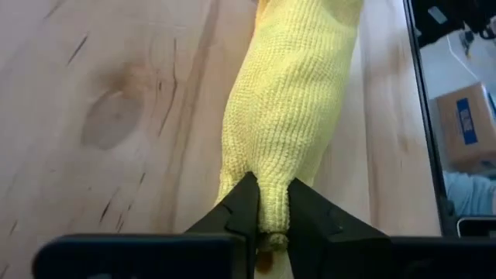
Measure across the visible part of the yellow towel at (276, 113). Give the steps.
True size: about 5.0 cm
Edge pixels: (228, 98), (332, 130)
Size in pixels = sqrt((332 - 228)^2 + (130 - 98)^2) = 109 px
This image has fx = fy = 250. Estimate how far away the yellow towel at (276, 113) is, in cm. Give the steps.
Depth = focal length * true size / size in pixels = 250 * 5.0 / 109 = 11.5 cm
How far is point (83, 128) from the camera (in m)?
0.080
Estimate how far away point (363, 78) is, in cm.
18.4
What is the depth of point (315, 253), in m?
0.066
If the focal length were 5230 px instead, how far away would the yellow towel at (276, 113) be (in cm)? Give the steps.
Depth = focal length * true size / size in pixels = 5230 * 5.0 / 109 = 239.9 cm
